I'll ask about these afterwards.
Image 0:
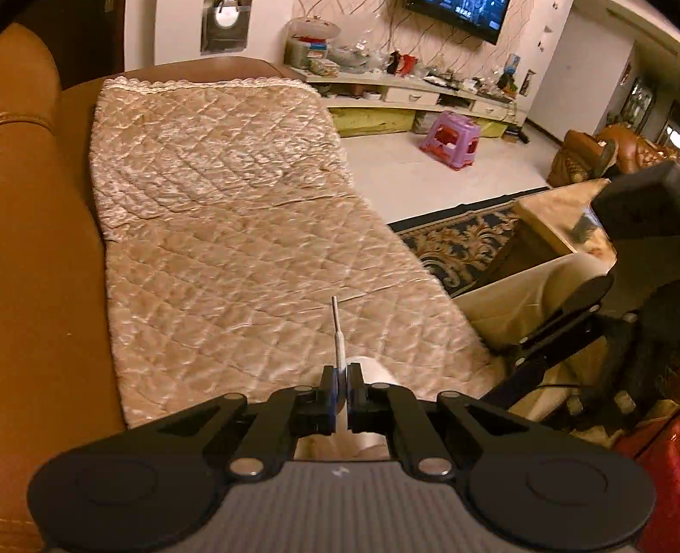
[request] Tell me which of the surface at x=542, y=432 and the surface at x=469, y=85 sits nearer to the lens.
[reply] the surface at x=542, y=432
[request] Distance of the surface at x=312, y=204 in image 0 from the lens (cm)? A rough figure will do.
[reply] approx. 60 centimetres
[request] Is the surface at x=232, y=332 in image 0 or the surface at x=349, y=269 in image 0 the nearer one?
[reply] the surface at x=232, y=332 in image 0
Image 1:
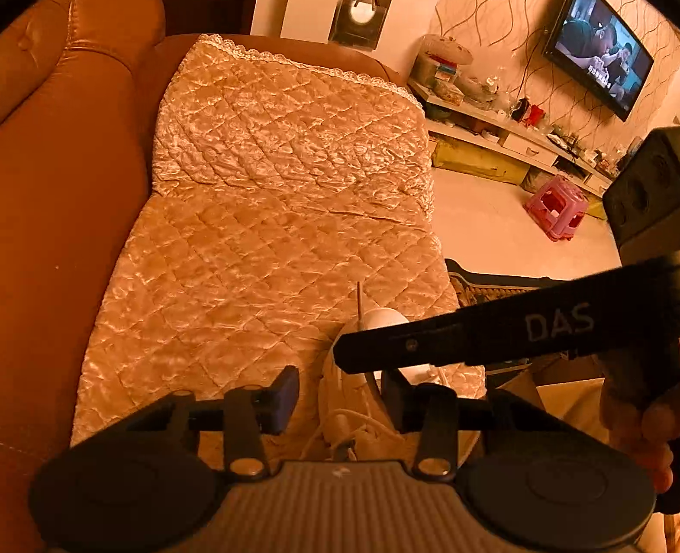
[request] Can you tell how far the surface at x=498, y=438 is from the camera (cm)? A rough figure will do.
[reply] approx. 6 centimetres
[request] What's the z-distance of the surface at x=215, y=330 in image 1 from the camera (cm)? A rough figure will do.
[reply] approx. 34 centimetres
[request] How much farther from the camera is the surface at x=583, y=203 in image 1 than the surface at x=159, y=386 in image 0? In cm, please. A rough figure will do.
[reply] 107 centimetres
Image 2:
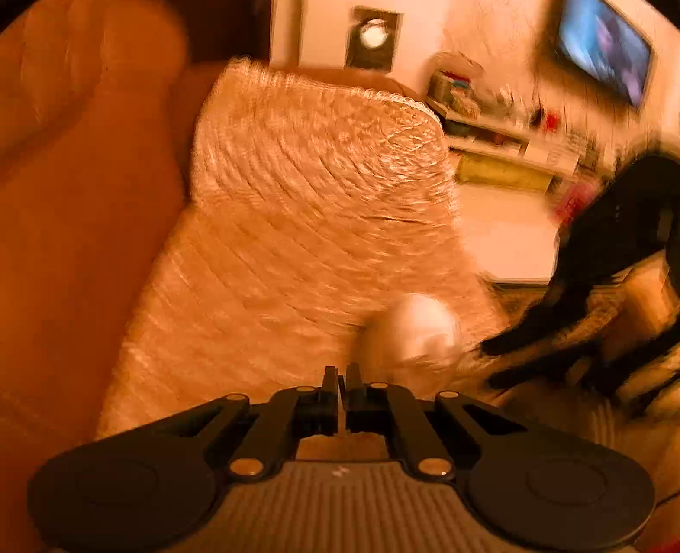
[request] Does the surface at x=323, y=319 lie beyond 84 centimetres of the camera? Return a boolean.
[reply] false
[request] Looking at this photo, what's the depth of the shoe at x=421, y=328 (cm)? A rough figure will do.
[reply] approx. 30 centimetres
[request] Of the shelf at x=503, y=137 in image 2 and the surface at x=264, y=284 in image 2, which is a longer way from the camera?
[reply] the shelf at x=503, y=137 in image 2
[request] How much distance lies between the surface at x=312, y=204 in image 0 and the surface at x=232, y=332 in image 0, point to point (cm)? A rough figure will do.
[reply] approx. 30 centimetres
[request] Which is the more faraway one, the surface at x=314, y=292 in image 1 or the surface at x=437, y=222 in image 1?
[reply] the surface at x=437, y=222 in image 1
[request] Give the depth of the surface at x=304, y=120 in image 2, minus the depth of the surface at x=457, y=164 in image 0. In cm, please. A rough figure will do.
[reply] -125 centimetres
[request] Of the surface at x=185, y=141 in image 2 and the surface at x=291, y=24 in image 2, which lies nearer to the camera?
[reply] the surface at x=185, y=141 in image 2
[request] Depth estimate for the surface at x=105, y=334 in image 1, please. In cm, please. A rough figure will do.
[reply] approx. 30 centimetres
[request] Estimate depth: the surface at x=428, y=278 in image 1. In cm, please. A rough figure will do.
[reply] approx. 47 centimetres
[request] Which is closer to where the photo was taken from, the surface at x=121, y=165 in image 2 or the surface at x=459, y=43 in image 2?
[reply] the surface at x=121, y=165 in image 2
